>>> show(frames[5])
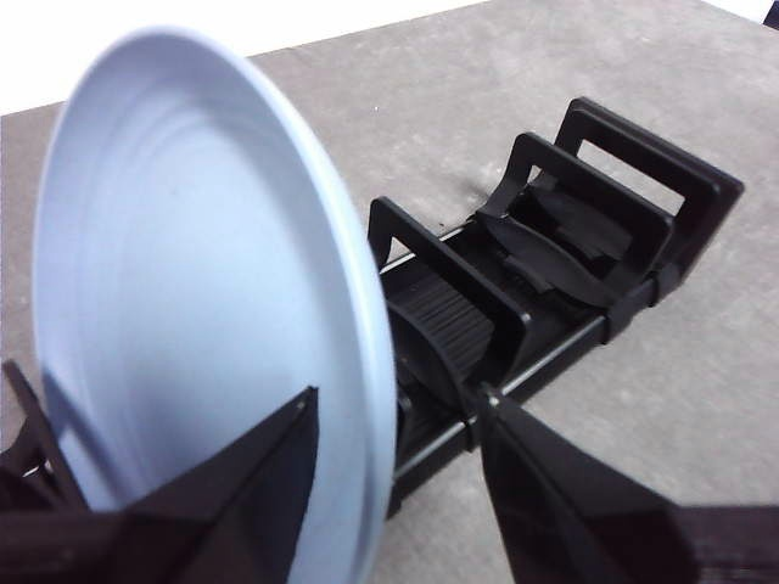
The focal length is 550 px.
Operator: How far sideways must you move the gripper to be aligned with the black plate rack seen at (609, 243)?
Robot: 5.1 inches right
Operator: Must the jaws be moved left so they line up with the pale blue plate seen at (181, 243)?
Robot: yes
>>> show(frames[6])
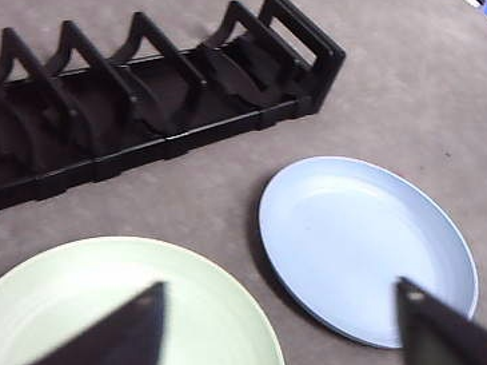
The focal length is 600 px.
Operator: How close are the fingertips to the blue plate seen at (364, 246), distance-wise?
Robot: 16.2 inches
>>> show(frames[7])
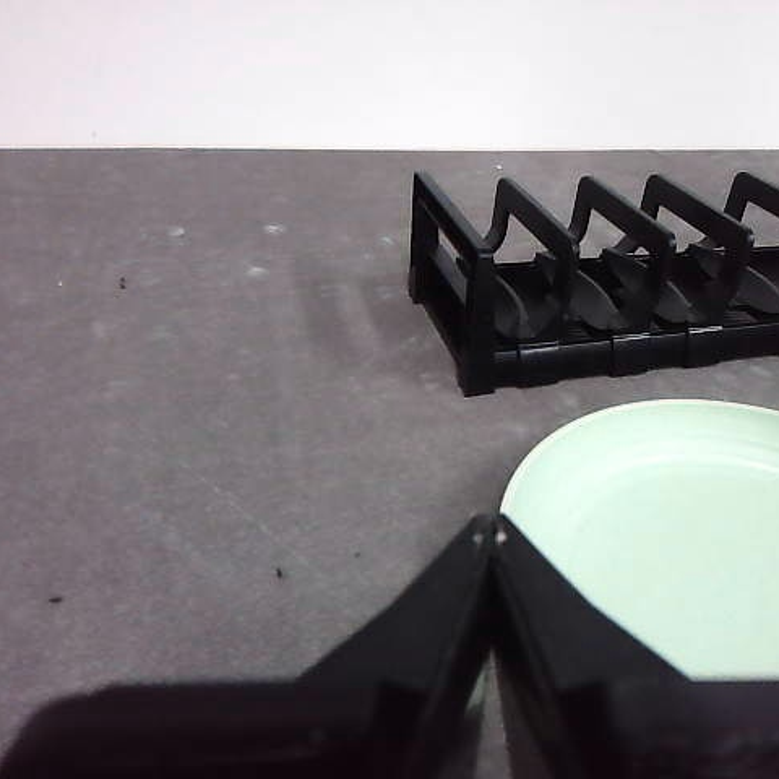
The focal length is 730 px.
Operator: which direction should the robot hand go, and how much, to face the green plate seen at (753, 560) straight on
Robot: 4.1 inches right; 3.7 inches down
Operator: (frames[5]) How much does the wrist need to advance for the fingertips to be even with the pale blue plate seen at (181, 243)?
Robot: 3.1 inches
